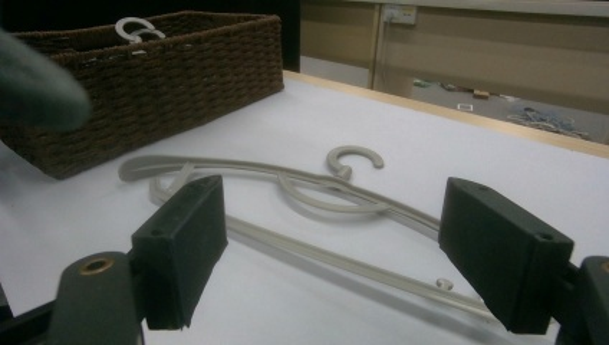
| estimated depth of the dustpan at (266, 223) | not in the image |
| the point at (463, 61) depth from viewpoint | 64.0 inches |
| basket (x, y) | (144, 79) |
| depth of the point at (497, 59) | 60.5 inches |
